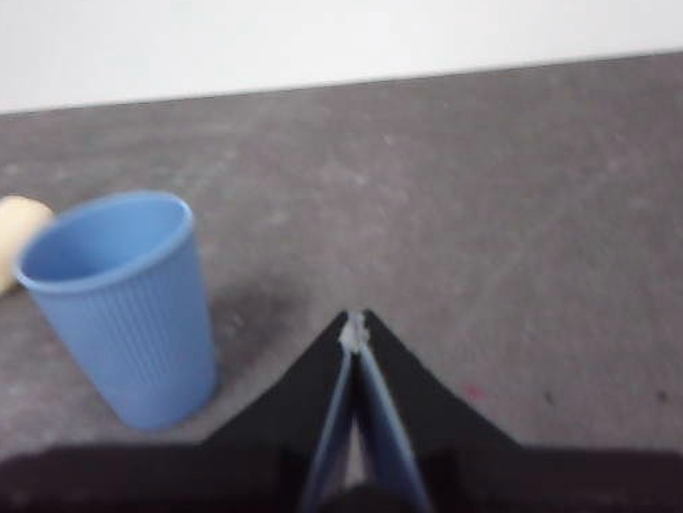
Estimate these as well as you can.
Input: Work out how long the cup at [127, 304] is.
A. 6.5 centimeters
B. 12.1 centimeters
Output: B
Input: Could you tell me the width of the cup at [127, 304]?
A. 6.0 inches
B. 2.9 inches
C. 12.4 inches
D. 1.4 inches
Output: B
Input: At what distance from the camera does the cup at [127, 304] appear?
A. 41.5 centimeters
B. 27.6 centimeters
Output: B
